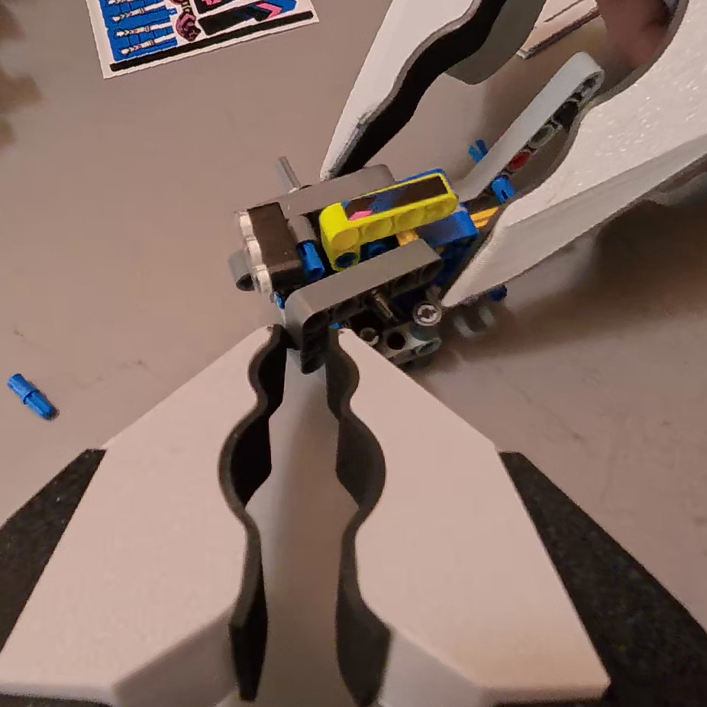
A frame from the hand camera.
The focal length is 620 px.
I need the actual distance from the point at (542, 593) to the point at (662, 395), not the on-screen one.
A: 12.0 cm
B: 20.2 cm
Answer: A
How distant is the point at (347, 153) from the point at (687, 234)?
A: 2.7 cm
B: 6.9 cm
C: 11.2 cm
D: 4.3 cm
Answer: C
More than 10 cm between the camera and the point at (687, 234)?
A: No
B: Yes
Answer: B
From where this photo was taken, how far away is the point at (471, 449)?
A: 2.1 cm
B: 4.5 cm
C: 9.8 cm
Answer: C
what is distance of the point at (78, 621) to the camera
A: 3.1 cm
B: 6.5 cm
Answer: B
